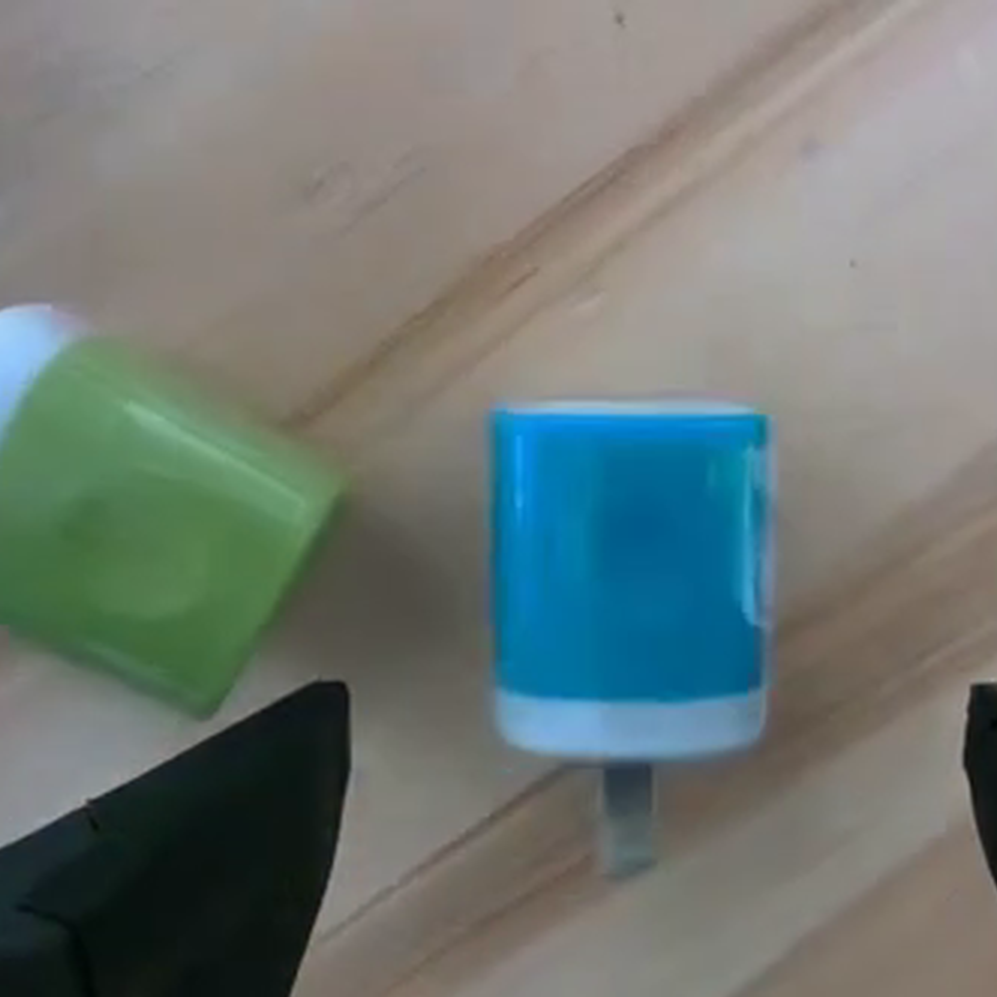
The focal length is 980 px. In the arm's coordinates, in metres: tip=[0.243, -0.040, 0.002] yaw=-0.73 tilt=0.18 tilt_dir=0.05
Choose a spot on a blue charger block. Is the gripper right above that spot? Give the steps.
Blue charger block: pixel (626, 578)
Where the gripper would land: (660, 720)
Error right in the image ~ -0.006 m
Error up in the image ~ 0.020 m
Image right, in the arm's axes = (cos(yaw), sin(yaw)) = (cos(-0.73), sin(-0.73)) = (0.745, -0.667)
Image up, in the arm's axes = (-sin(yaw), cos(yaw)) = (0.667, 0.745)
Move = error right * image right + error up * image up = -0.006 * (0.745, -0.667) + 0.020 * (0.667, 0.745) = (0.009, 0.019) m
New position = tip + move = (0.243, -0.040) + (0.009, 0.019) = (0.252, -0.021) m
Distance to move = sqrt(0.009**2 + 0.019**2) = 0.021 m
Lined up (within 0.02 m)? 0.021 >= 0.02, so no
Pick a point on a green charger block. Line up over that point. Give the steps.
Green charger block: pixel (94, 509)
Where the gripper would land: (660, 720)
Error right in the image ~ -0.054 m
Error up in the image ~ 0.028 m
Image right, in the arm's axes = (cos(yaw), sin(yaw)) = (cos(-0.73), sin(-0.73)) = (0.745, -0.667)
Image up, in the arm's axes = (-sin(yaw), cos(yaw)) = (0.667, 0.745)
Move = error right * image right + error up * image up = -0.054 * (0.745, -0.667) + 0.028 * (0.667, 0.745) = (-0.022, 0.057) m
New position = tip + move = (0.243, -0.040) + (-0.022, 0.057) = (0.221, 0.017) m
Distance to move = sqrt((-0.022)**2 + 0.057**2) = 0.061 m
Lined up before the move (within 0.02 m)? 0.061 >= 0.02, so no
